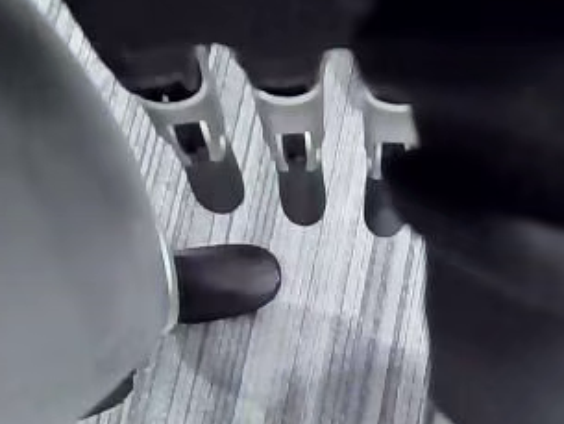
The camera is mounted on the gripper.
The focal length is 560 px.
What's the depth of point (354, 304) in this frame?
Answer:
Looks like 55.7 centimetres.
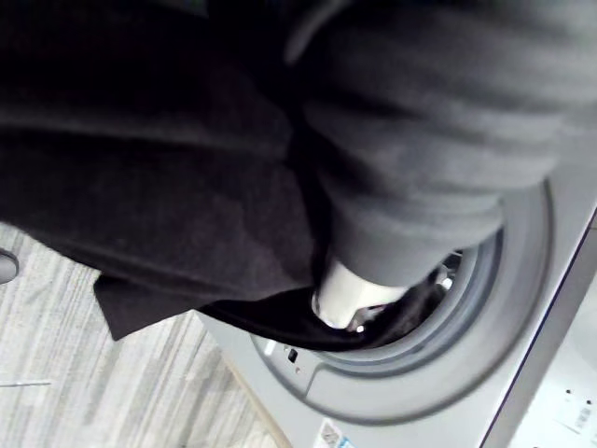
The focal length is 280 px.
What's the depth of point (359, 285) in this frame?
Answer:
Looks like 8.0 centimetres.
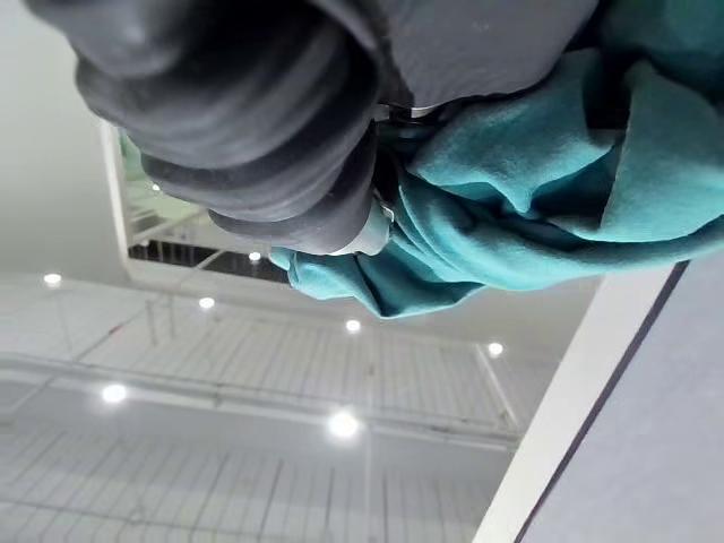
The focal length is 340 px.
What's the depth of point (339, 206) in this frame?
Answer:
Looks like 8.4 centimetres.
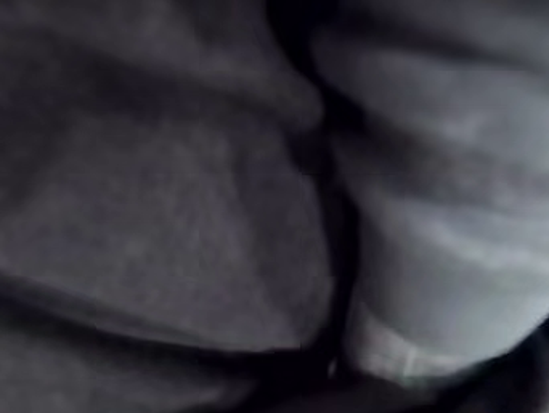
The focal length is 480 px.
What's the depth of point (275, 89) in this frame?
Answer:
Looks like 6.5 centimetres.
